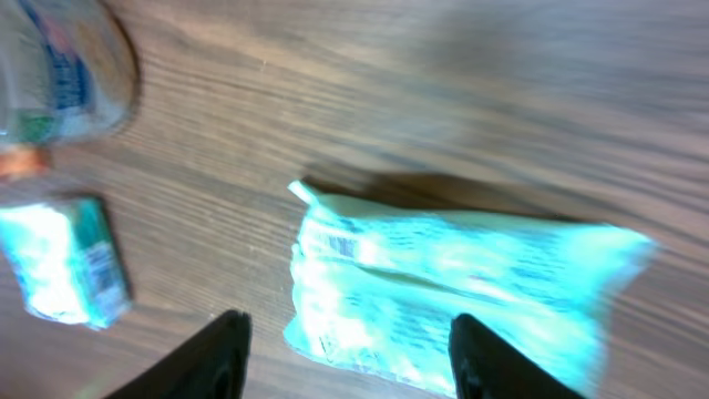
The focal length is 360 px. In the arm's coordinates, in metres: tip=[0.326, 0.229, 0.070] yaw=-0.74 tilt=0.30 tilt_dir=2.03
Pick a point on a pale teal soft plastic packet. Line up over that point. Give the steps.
Pale teal soft plastic packet: at (397, 267)
Going straight down, the gripper lands at: (387, 248)
Error right in the picture ≈ 0.003 m
Error up in the picture ≈ -0.008 m
Picture right, in the arm's axes = (cos(yaw), sin(yaw)) = (cos(-0.74), sin(-0.74)) = (0.738, -0.674)
Picture up, in the arm's axes = (-sin(yaw), cos(yaw)) = (0.674, 0.738)
Move = error right × picture right + error up × picture up = 0.003 × (0.738, -0.674) + (-0.008) × (0.674, 0.738) = (-0.003, -0.008) m
New position = tip + move = (0.326, 0.229) + (-0.003, -0.008) = (0.323, 0.221) m
Distance to move = √((-0.003)² + (-0.008)²) = 0.009 m
Lined up to begin with (within 0.02 m)? 0.009 < 0.02, so yes
